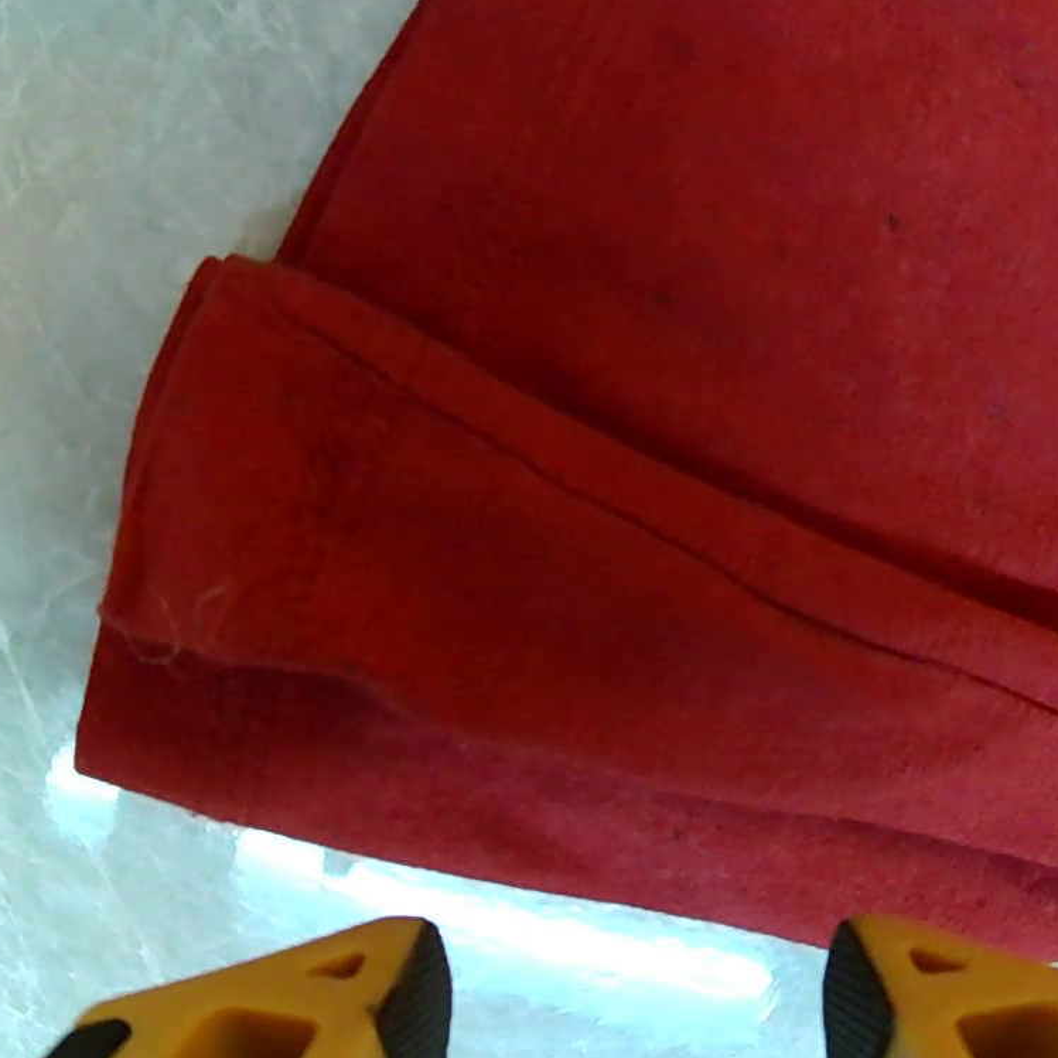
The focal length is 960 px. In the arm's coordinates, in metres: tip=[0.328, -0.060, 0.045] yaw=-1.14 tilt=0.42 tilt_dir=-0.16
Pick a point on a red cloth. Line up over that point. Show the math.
Red cloth: pixel (866, 385)
Spot straight below the gripper: (497, 771)
Gap right in the image ≈ 0.053 m
Gap up in the image ≈ 0.053 m
Image right, in the arm's axes = (cos(yaw), sin(yaw)) = (cos(-1.14), sin(-1.14)) = (0.418, -0.909)
Image up, in the arm's axes = (-sin(yaw), cos(yaw)) = (0.909, 0.418)
Move = gap right × image right + gap up × image up = 0.053 × (0.418, -0.909) + 0.053 × (0.909, 0.418) = (0.070, -0.026) m
Goal = tip + move = (0.328, -0.060) + (0.070, -0.026) = (0.398, -0.086) m
Distance to move = √(0.070² + (-0.026)²) = 0.075 m
Lined up already (within 0.02 m)? 0.075 ≥ 0.02, so no
